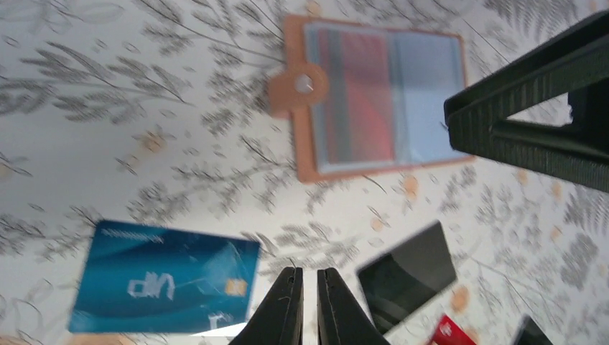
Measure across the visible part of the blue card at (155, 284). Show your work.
Real size ≈ 8.4 cm
Opposite edges: (82, 275), (249, 297)
Size in pixels = √((249 - 82)² + (297 - 275)²) = 168 px
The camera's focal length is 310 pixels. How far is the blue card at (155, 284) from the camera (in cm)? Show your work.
Distance from the camera = focal length · real size / size in pixels = 310 · 8.4 / 168 = 15.5 cm
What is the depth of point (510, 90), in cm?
11.3
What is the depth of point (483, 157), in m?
0.124
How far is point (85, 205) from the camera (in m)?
0.148
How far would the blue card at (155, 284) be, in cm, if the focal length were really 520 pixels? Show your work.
Distance from the camera = focal length · real size / size in pixels = 520 · 8.4 / 168 = 26.0 cm
